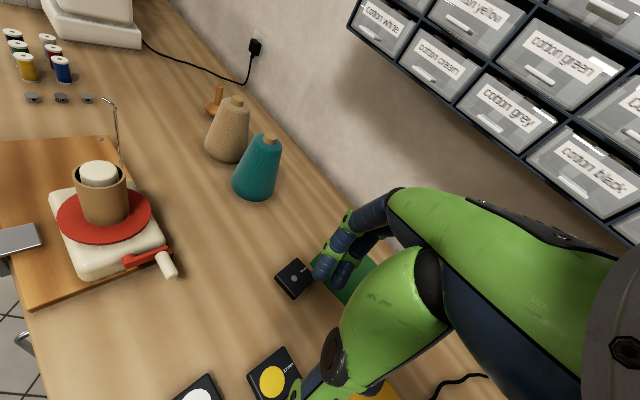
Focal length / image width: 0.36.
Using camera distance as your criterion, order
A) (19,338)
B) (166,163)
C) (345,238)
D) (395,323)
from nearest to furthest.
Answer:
(395,323)
(345,238)
(19,338)
(166,163)

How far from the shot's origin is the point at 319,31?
2.080 ft

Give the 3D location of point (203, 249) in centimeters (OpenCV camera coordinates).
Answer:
(-20.6, 8.8, 43.5)

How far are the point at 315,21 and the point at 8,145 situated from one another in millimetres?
659

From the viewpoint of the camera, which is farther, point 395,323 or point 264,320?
point 264,320

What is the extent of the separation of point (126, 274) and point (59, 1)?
27.73 inches

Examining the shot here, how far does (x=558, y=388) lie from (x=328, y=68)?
0.71m

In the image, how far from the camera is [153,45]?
0.80m

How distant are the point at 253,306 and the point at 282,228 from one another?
177mm

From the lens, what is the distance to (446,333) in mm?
74

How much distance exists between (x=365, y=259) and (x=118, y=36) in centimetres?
90.2

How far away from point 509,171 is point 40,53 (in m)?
1.04

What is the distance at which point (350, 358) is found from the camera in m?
0.09

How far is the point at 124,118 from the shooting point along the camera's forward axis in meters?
0.55

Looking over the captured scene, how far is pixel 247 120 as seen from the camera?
547 mm

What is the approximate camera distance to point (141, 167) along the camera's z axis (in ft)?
1.60

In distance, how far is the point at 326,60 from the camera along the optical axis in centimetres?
64.3

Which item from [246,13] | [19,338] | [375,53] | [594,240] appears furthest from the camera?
[246,13]

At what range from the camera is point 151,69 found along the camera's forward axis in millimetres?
710

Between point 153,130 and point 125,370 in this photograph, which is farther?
point 153,130

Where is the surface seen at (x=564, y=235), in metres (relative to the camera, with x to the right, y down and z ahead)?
(0.060, 0.009, 0.060)

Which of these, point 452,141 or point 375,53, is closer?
point 452,141

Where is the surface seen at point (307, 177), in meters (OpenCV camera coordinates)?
(-0.036, -0.064, 0.698)
